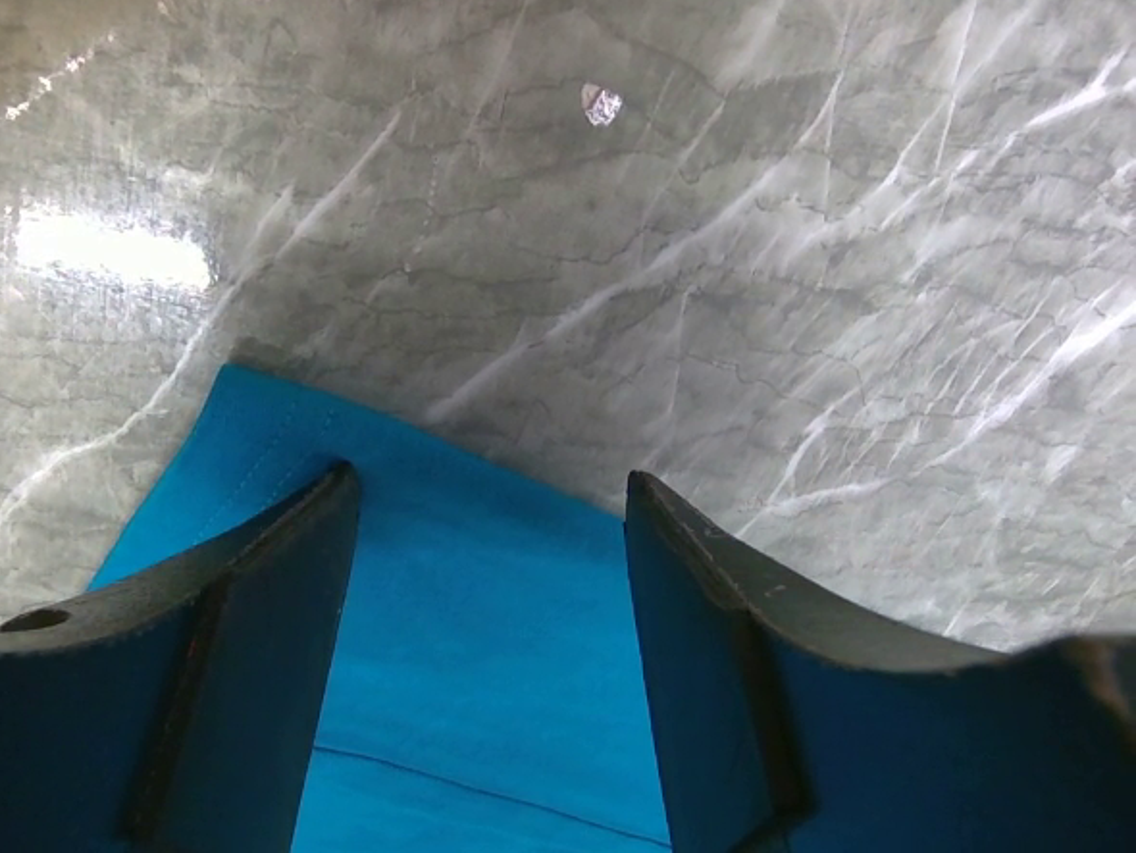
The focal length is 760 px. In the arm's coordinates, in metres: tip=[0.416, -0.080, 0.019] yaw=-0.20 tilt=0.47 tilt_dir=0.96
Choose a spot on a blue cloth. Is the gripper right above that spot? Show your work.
Blue cloth: pixel (484, 726)
Where the gripper would land: (481, 465)
Gap right in the image ~ 0.000 m
Gap up in the image ~ -0.082 m
Image right, in the arm's axes = (cos(yaw), sin(yaw)) = (cos(-0.20), sin(-0.20)) = (0.980, -0.199)
Image up, in the arm's axes = (-sin(yaw), cos(yaw)) = (0.199, 0.980)
Move = gap right * image right + gap up * image up = 0.000 * (0.980, -0.199) + (-0.082) * (0.199, 0.980) = (-0.016, -0.080) m
New position = tip + move = (0.416, -0.080) + (-0.016, -0.080) = (0.400, -0.160) m
Distance to move = sqrt((-0.016)**2 + (-0.080)**2) = 0.082 m
Lined up (within 0.02 m)? 0.082 >= 0.02, so no
